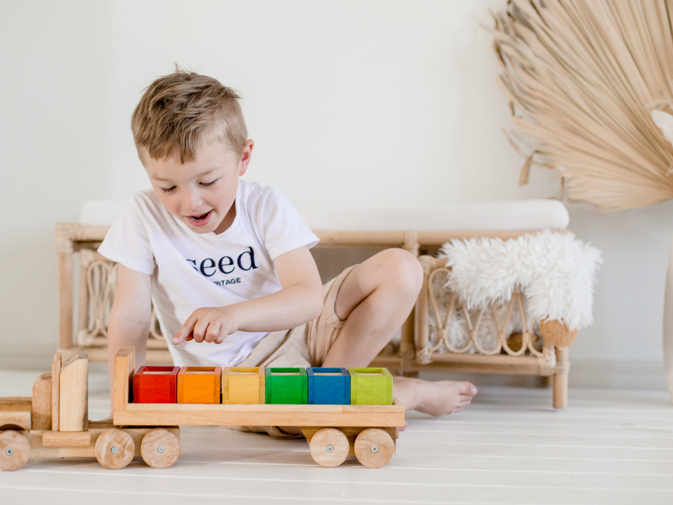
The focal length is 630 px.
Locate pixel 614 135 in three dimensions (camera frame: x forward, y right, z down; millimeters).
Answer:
(1434, 632, -267)

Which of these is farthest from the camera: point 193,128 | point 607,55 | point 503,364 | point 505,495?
point 607,55

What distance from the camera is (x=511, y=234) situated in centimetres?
120

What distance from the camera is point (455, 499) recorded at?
653 millimetres

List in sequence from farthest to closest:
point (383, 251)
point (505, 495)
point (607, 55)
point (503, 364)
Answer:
point (607, 55) → point (503, 364) → point (383, 251) → point (505, 495)

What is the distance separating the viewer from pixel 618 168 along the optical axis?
1.43m

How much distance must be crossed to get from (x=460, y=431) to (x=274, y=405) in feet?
1.27

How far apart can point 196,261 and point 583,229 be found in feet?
3.28

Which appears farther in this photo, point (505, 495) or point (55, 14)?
point (55, 14)

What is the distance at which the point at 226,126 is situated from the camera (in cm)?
89

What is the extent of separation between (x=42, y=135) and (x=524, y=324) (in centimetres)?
130

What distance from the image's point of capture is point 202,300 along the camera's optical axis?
38.5 inches

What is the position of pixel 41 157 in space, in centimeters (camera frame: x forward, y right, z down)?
(166, -78, -25)

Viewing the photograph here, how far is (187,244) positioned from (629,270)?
109 cm

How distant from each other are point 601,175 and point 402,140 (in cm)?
48

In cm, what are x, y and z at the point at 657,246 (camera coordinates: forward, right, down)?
(151, 77, -1)

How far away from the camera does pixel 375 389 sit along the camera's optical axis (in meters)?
0.76

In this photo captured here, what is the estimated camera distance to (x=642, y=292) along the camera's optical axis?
5.00 ft

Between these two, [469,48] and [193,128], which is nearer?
[193,128]

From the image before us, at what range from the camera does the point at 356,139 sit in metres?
1.60

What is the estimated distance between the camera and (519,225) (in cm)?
121

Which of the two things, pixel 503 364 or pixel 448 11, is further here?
pixel 448 11

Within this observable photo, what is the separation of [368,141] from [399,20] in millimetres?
314
